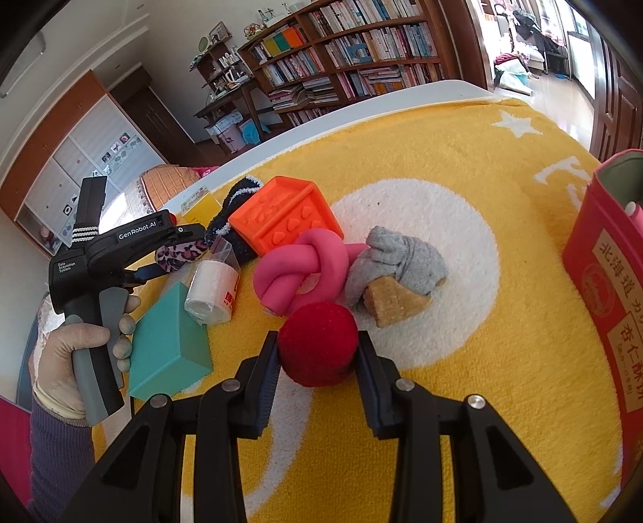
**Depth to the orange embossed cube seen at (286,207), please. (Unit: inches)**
The camera is 5.6 in from the orange embossed cube seen at (286,207).

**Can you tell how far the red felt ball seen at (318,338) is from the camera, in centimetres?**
About 10.4 cm.

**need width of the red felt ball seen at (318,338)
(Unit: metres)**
I'd estimate 0.035 m.

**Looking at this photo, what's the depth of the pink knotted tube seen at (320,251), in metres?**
The pink knotted tube seen at (320,251) sits about 0.132 m away.

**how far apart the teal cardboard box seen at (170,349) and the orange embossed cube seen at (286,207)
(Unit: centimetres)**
Just about 12.6 cm.

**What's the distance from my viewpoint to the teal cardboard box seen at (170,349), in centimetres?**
Depth: 14.8 cm.

